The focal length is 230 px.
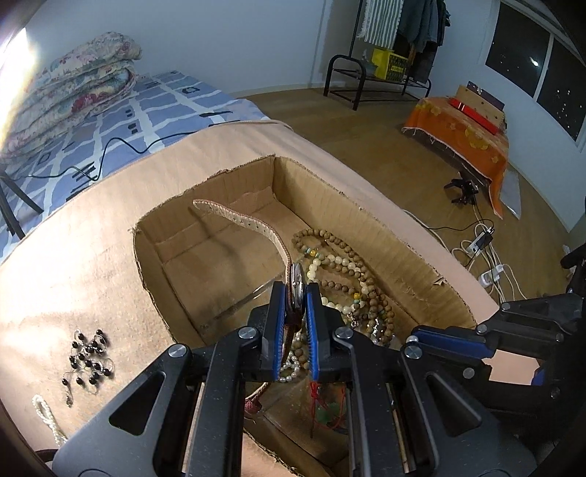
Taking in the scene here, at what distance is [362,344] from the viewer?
0.072m

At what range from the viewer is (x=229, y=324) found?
171mm

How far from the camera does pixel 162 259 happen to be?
0.192 meters

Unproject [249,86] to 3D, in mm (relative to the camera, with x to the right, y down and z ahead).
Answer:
(-328, -1062, 1388)

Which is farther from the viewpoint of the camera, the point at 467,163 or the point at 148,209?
the point at 467,163

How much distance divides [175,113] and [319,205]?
1.653 feet

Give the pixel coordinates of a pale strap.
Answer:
(238, 221)

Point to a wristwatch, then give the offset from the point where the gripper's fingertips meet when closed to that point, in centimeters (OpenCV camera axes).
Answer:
(296, 283), offset (0.2, -0.8, -1.3)

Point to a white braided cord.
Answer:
[45,415]

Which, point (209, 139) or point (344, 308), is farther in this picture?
point (209, 139)

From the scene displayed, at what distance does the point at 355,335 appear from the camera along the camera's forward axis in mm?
77

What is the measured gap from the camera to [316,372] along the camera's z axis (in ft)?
0.215

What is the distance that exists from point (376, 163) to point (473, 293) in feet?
2.900

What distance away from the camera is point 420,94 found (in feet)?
7.245

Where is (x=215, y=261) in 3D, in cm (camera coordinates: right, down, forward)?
(-7.5, 2.8, 20.7)

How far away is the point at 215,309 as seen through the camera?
0.584 ft

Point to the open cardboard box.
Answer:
[367,209]

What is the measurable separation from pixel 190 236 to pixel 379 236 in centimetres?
17.7

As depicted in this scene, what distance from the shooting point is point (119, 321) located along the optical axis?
0.157 m

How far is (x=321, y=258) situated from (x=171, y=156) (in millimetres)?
286

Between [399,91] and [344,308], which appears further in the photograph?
[399,91]
